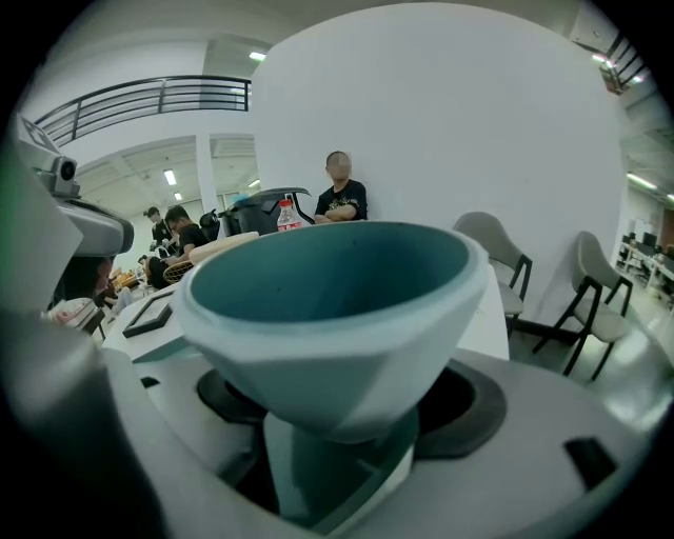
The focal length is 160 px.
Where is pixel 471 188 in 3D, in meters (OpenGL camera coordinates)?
(0.805, 0.472, -0.760)

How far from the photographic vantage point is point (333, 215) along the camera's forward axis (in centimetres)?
116.2

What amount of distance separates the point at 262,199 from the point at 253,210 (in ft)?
0.369

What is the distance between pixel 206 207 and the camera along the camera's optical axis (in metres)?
1.940

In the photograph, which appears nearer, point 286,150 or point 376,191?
point 376,191

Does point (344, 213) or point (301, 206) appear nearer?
point (344, 213)

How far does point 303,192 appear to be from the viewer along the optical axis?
4.536 feet

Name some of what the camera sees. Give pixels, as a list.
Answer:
- cup [331, 306]

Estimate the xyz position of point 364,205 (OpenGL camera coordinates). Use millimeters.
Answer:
(185, 456, -1164)

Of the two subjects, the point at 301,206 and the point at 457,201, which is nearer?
the point at 457,201

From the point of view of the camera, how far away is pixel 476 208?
0.781 meters

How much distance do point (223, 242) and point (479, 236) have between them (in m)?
1.219

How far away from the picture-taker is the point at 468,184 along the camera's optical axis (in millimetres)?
762

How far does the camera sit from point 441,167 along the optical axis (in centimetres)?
82.5

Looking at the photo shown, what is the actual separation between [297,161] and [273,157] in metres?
0.634

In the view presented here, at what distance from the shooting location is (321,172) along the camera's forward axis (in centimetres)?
145.4

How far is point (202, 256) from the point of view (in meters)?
0.246

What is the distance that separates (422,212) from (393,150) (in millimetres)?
502
